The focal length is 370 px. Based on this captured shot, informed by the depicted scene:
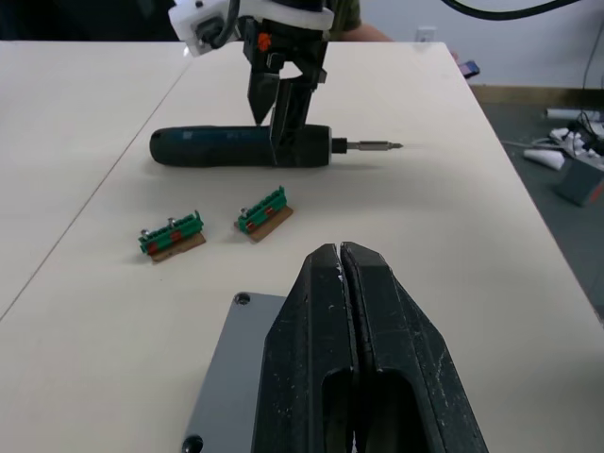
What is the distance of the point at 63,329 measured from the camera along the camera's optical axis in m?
0.240

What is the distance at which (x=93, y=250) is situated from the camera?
291 millimetres

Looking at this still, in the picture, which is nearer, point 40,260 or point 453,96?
point 40,260

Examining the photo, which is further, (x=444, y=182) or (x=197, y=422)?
(x=444, y=182)

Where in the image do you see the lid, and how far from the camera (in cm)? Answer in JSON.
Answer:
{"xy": [223, 378], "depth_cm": 15.8}

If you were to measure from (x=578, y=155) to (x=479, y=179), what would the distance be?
131.2 cm

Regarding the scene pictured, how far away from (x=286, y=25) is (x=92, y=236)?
226 millimetres

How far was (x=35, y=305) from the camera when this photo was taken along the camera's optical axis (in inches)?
10.04

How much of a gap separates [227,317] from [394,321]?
0.132 metres

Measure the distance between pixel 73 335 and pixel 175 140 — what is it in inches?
7.50

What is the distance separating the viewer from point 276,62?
28.2 cm

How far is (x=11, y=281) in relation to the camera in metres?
0.272

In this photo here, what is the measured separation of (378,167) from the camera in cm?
35.9

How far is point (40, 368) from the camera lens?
0.723ft

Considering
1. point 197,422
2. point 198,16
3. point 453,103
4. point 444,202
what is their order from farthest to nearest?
point 453,103 → point 444,202 → point 198,16 → point 197,422

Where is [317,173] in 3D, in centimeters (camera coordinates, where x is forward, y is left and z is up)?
(35.3, -1.5, 5.0)

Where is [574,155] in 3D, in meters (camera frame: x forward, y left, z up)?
(1.333, -0.995, 0.260)

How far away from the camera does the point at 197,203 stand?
32.7 cm
